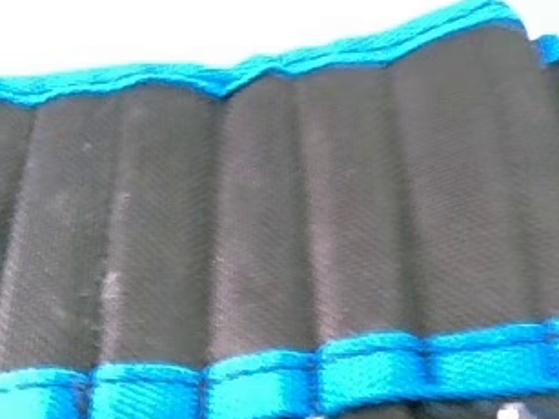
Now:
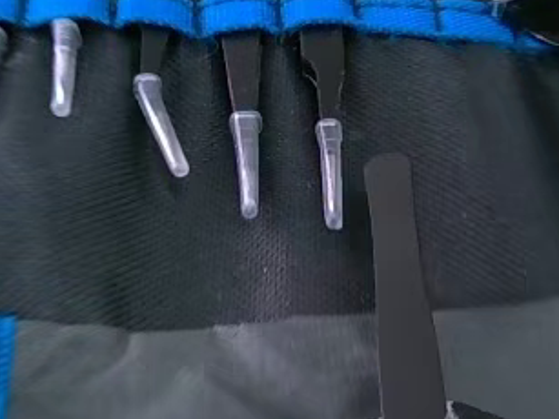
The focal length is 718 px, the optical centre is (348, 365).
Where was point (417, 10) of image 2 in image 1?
[520, 346]
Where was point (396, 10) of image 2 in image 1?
[488, 352]
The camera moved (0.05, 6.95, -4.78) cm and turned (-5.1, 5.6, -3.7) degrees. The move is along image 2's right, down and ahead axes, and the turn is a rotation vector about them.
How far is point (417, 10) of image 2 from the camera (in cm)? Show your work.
In image 1: (520, 346)
Lens distortion: small
Without the rotation = (520, 346) rotated by (5.1, -5.6, 3.7) degrees = (451, 291)
Shift in y = 291 − 10 = 281 px
Pixels from centre = 291 − 365 = -74 px
Depth = (focal length × move down − pixels from centre × move ahead) ÷ shift = (718 × 6.95 − (-74) × (-4.78)) ÷ 281 = (4990.1 − 353.72) ÷ 281 = 4636.38 ÷ 281 = 16.5 cm
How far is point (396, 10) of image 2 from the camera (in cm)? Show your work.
In image 1: (488, 352)
Lens distortion: small
Without the rotation = (488, 352) rotated by (5.1, -5.6, 3.7) degrees = (419, 295)
Shift in y = 295 − 10 = 285 px
Pixels from centre = 295 − 365 = -70 px
Depth = (focal length × move down − pixels from centre × move ahead) ÷ shift = (718 × 6.95 − (-70) × (-4.78)) ÷ 285 = (4990.1 − 334.6) ÷ 285 = 4655.5 ÷ 285 = 16.3 cm
